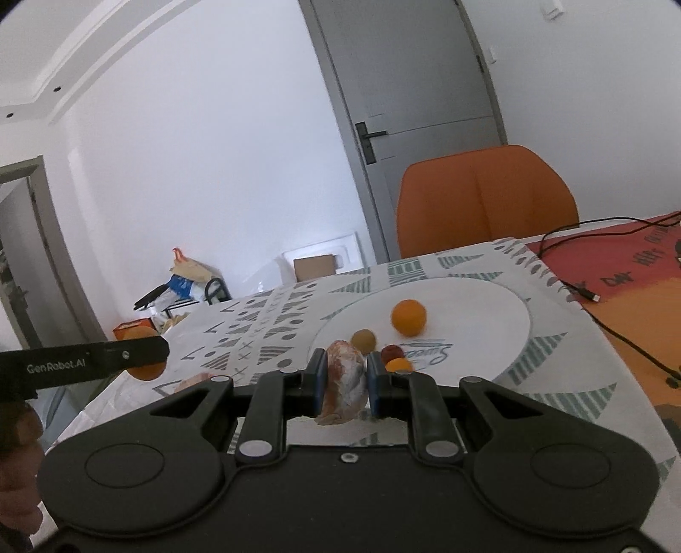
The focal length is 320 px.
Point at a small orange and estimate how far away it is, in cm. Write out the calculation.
Position in the image: (407, 317)
Edges: (395, 306), (423, 328)
Apparent size = √((423 − 395)² + (328 − 306)²) = 36 px
Actual size ≈ 3.7 cm
Distance from the camera = focal length × actual size / apparent size = 320 × 3.7 / 36 = 32.9 cm
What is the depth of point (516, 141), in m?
1.362
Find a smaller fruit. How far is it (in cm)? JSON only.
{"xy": [362, 338], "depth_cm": 31.6}
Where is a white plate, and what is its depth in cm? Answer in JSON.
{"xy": [476, 331], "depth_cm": 29.2}
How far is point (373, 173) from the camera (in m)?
1.652
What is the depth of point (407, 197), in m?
0.745
